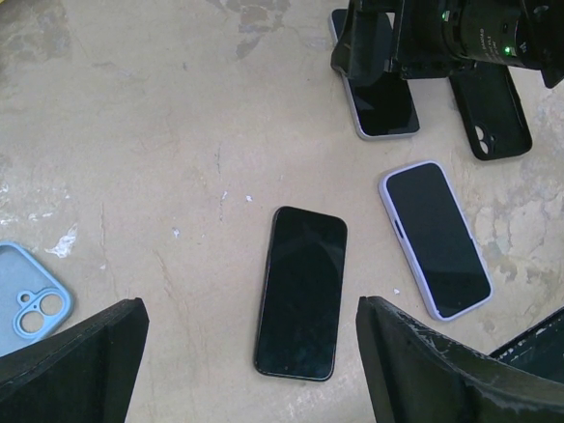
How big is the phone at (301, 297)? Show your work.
Real span ≈ 14.4 cm
Opposite edges: (292, 377), (312, 212)
Span in pixels = √((312 − 292)² + (377 − 212)²) = 166 px
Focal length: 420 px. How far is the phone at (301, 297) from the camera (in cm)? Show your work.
Distance from the camera = focal length × real span / span in pixels = 420 × 14.4 / 166 = 36.4 cm
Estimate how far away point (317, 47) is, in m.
0.422
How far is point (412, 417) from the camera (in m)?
0.098
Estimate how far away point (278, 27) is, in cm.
41.5
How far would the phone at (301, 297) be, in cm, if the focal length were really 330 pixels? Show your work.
Distance from the camera = focal length × real span / span in pixels = 330 × 14.4 / 166 = 28.6 cm
